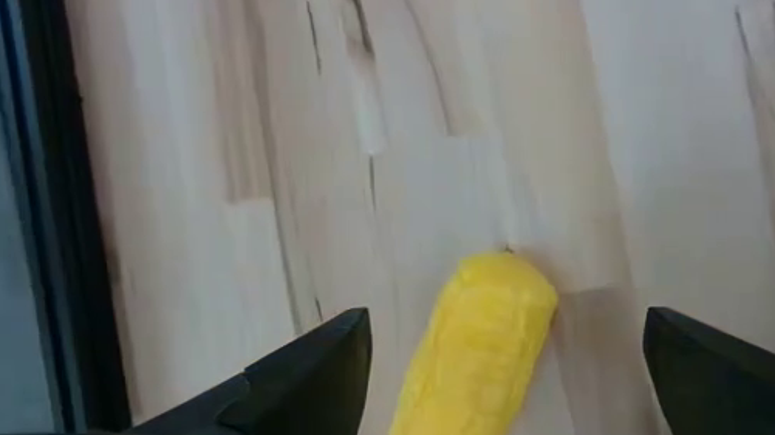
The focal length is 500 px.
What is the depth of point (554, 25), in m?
0.168
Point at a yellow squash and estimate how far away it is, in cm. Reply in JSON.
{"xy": [472, 366], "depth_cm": 14.1}
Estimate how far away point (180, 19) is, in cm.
21.4
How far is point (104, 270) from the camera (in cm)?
22.9
